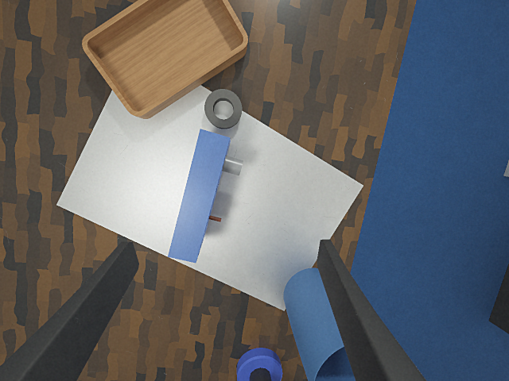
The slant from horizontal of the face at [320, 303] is 89 deg.
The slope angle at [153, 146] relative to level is 0 deg.
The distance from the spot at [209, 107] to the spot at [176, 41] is 108mm.
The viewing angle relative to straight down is 11 deg.
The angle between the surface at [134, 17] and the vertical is 1 deg.
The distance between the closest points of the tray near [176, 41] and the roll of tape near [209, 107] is 23mm.
